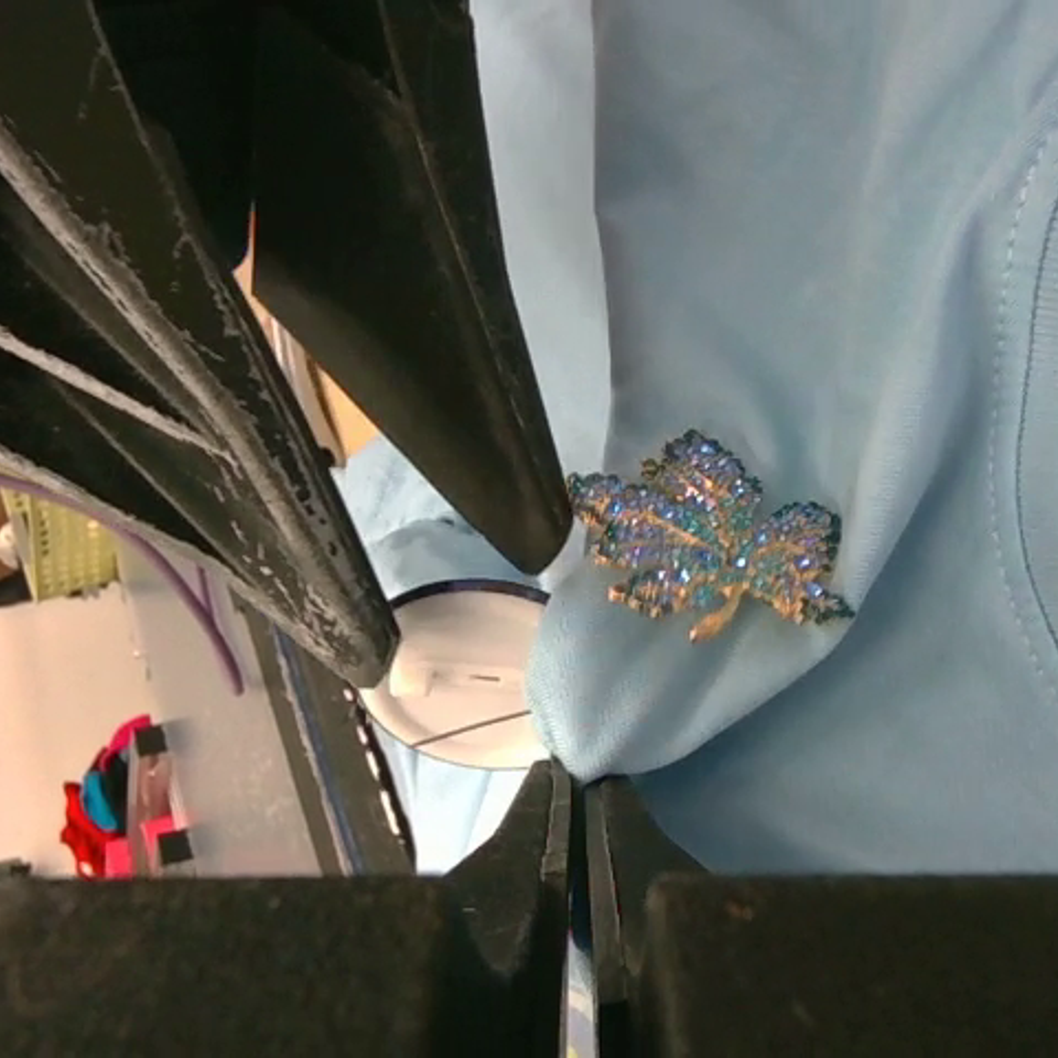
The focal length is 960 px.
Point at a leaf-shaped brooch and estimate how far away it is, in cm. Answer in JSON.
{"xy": [677, 530], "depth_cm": 13.9}
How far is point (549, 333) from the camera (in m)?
0.20
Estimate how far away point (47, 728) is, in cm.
252.0
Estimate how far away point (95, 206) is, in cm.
9.7
